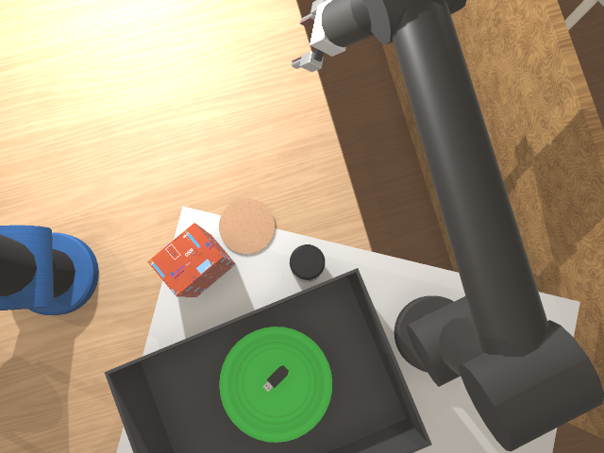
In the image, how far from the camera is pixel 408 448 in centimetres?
83.1

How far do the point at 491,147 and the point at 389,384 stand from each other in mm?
486

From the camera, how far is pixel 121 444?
984 millimetres

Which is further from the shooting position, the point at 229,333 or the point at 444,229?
the point at 444,229

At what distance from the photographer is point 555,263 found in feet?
3.76

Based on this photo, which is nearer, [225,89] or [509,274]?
[509,274]

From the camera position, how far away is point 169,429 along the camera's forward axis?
38.75 inches

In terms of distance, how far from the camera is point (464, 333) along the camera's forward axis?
74.2cm

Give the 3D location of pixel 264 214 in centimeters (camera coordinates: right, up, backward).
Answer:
(-6.3, 2.0, -102.7)

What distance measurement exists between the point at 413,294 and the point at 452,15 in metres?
0.66

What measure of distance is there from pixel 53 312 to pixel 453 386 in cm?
66.5

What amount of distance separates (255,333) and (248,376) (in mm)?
73

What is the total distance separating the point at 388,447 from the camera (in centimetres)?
87.2

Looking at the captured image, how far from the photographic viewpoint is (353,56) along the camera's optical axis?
77.61 inches

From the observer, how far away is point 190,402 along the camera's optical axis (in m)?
0.99

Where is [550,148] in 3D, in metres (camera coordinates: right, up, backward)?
(0.427, 0.134, -1.036)

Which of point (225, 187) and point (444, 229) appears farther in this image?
point (444, 229)
